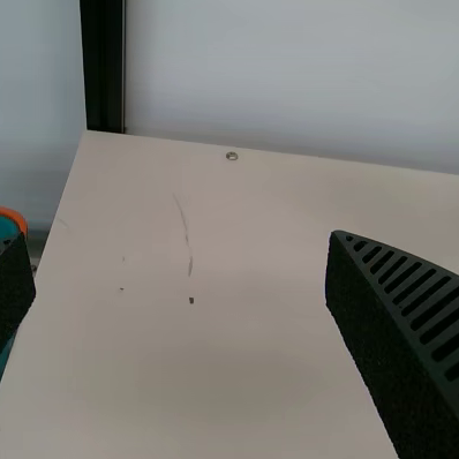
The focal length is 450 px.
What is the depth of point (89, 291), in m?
0.36
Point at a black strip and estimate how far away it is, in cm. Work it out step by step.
Location: (96, 9)
Opposite edges: (83, 51), (123, 51)
Span in the image = 123 - 83 = 40 px
Real span ~ 4.0 cm
Depth = focal length * real span / span in the image = 450 * 4.0 / 40 = 45.0 cm
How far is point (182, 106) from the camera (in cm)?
54.3
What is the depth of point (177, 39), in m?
0.49
